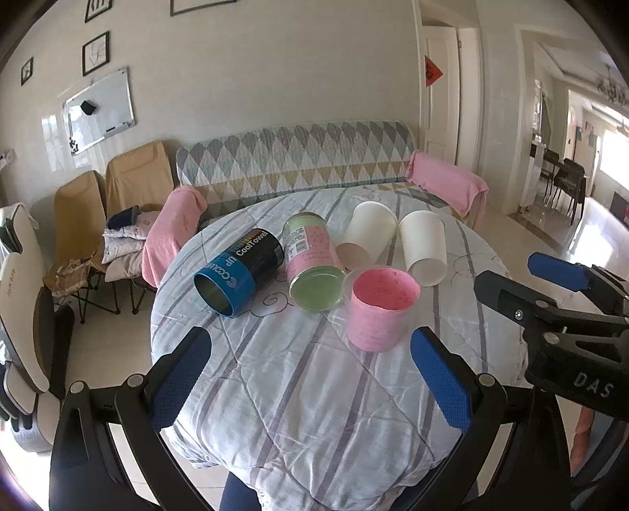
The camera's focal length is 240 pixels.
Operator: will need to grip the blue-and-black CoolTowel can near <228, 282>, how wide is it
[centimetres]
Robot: Looks like 5.8 cm.
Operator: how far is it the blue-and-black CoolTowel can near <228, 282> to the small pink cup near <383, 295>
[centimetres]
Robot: About 15.8 cm.
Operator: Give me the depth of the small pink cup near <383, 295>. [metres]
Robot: The small pink cup near <383, 295> sits about 0.220 m away.
